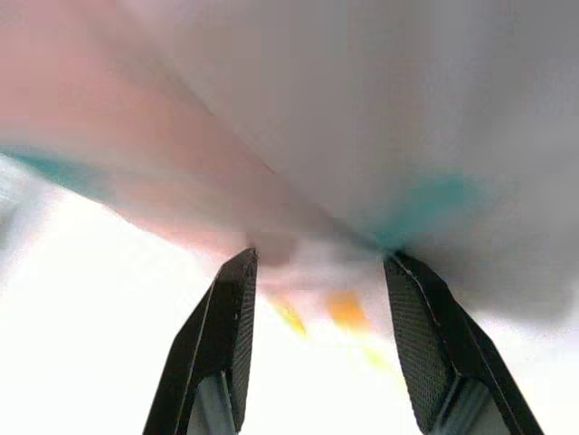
Between point column 219, row 355 and point column 203, row 309, how far is it in cm?

1.1 cm

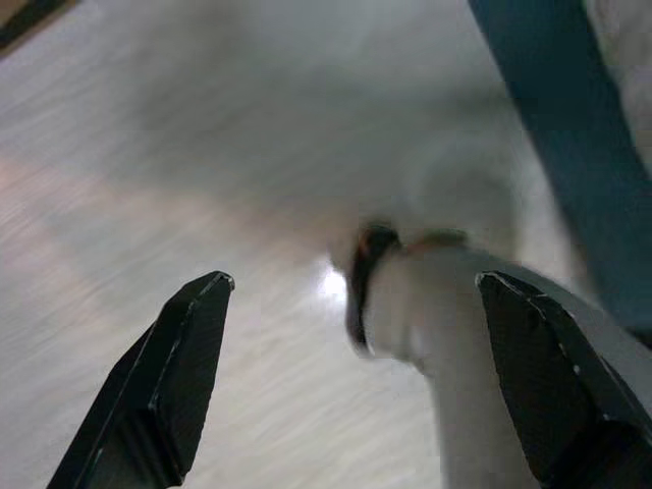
Between point column 31, row 213 and point column 152, row 369, how far is it?
A) 59.8 cm
B) 19.5 cm
C) 41.2 cm
D) 28.4 cm

A

